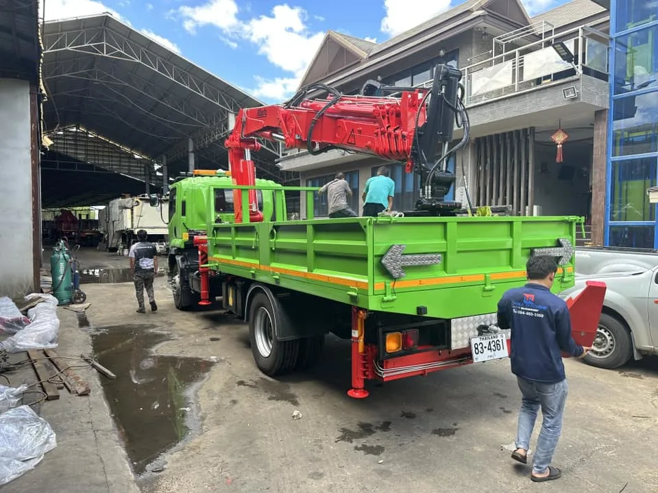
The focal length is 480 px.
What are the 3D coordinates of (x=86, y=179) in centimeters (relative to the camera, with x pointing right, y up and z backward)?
(-2395, 666, -4700)

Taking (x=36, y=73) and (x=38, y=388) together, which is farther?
(x=36, y=73)

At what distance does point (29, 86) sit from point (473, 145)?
39.6 ft

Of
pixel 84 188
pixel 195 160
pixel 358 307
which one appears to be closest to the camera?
pixel 358 307

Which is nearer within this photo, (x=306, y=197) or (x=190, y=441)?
(x=190, y=441)

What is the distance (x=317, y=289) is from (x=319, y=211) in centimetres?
1807

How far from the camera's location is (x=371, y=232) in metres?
3.46

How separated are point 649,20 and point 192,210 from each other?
456 inches

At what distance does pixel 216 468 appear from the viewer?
11.4 feet

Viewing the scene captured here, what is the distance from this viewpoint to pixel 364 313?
12.4 feet

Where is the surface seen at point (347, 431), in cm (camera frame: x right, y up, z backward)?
(16, -158, -407)

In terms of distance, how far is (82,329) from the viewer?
7910 millimetres

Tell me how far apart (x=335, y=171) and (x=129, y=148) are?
27067 mm

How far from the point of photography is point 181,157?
36.0 m

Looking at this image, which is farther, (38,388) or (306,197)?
(306,197)

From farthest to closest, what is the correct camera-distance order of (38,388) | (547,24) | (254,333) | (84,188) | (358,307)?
(84,188)
(547,24)
(254,333)
(38,388)
(358,307)

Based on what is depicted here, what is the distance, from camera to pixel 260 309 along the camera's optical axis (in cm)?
560

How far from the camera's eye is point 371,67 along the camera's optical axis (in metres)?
18.3

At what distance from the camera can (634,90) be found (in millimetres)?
11633

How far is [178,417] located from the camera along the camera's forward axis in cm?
442

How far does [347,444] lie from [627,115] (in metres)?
11.7

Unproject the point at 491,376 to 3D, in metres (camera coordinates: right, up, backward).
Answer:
(1.86, -1.49, -5.48)

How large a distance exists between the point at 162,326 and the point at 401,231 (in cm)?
599
